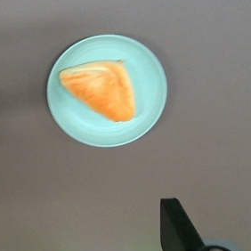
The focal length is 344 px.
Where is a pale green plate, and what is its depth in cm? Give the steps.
Pixel: (148, 115)
Endpoints: (46, 91), (167, 91)
Apparent size = 167 − 46 = 121 px
Real size ≈ 20.3 cm
Depth = focal length × real size ÷ apparent size = 344 × 20.3 ÷ 121 = 57.7 cm
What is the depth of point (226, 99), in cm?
60.2
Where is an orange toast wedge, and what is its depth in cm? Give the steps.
Pixel: (102, 89)
Endpoints: (90, 62), (106, 117)
Apparent size = √((106 − 90)² + (117 − 62)²) = 57 px
Real size ≈ 9.6 cm
Depth = focal length × real size ÷ apparent size = 344 × 9.6 ÷ 57 = 57.9 cm
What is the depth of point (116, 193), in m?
0.659
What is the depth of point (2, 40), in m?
0.578
